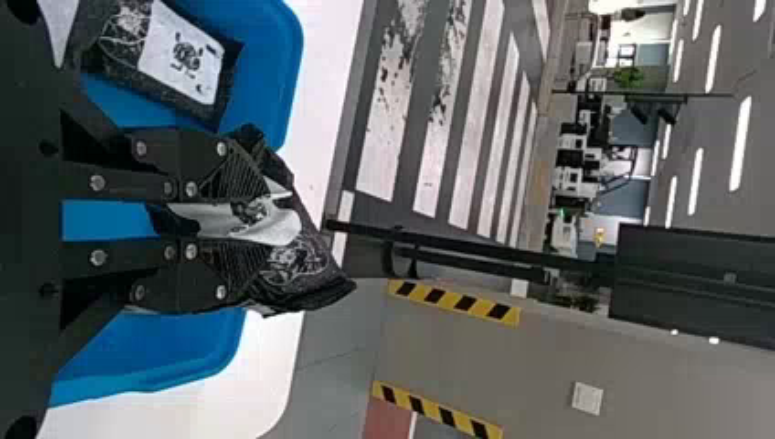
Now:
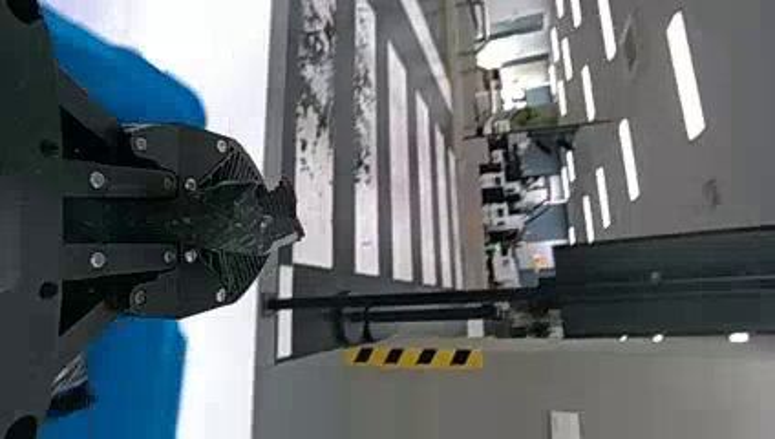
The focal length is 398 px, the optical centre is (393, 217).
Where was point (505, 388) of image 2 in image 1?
[535, 350]
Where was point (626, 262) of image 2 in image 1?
[698, 256]
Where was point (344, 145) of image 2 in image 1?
[424, 81]
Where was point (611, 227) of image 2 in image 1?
[695, 216]
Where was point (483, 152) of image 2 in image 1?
[570, 110]
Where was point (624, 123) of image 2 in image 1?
[746, 102]
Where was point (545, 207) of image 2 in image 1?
[625, 181]
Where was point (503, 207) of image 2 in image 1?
[577, 172]
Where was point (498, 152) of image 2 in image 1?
[586, 113]
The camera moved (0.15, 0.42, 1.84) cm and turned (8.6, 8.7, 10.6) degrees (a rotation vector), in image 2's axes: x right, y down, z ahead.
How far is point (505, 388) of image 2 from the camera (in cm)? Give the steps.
Match in image 1: (535, 350)
Lens distortion: small
With the camera's turn undone = (535, 350) rotated by (-8.6, -8.7, -10.6) degrees = (504, 388)
Shift in x = 504 − 505 = -1 px, too small to triangulate
Depth by eye ≈ 200.5 cm
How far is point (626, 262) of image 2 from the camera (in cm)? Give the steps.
Match in image 1: (698, 256)
Lens distortion: small
With the camera's turn undone = (698, 256) rotated by (-8.6, -8.7, -10.6) degrees = (622, 263)
Shift in x = 622 − 626 = -4 px, too small to triangulate
Depth by eye ≈ 134.1 cm
